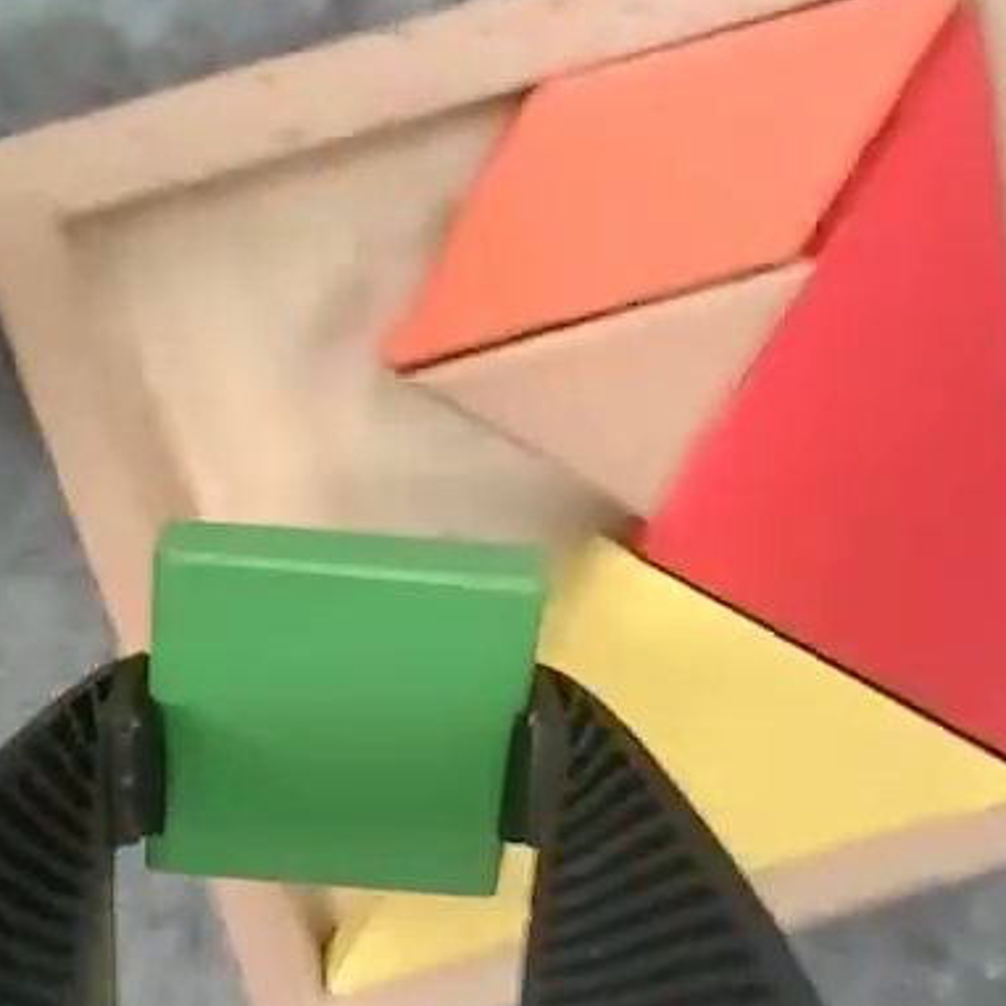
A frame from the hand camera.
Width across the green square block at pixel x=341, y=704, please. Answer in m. 0.036 m.
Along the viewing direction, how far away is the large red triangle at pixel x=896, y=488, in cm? 14.5 cm.
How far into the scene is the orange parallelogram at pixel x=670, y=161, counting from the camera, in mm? 132 mm.
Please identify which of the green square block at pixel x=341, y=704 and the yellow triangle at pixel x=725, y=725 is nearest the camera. The green square block.
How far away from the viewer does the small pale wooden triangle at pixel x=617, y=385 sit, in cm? 13.9 cm.
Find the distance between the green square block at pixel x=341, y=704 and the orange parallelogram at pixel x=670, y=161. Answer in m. 0.069 m.
